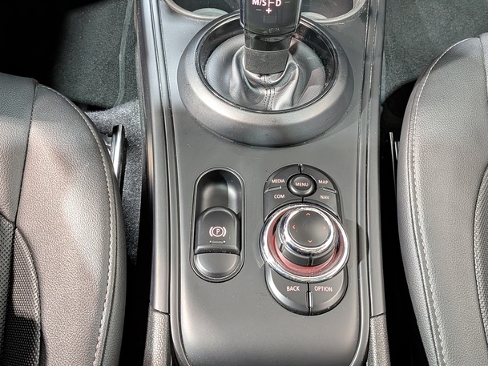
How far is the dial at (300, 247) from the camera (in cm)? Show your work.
Opposite edges: (261, 243), (348, 243)
Actual size ≈ 5.5 cm
Size in the image = 348 - 261 = 87 px
Focal length ≈ 570 px
Distance = focal length · actual size / size in the image = 570 · 5.5 / 87 = 36.0 cm
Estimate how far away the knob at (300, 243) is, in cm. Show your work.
Opposite edges: (261, 243), (348, 243)
Actual size ≈ 5.5 cm
Size in the image = 348 - 261 = 87 px
Distance = focal length · actual size / size in the image = 570 · 5.5 / 87 = 36.0 cm
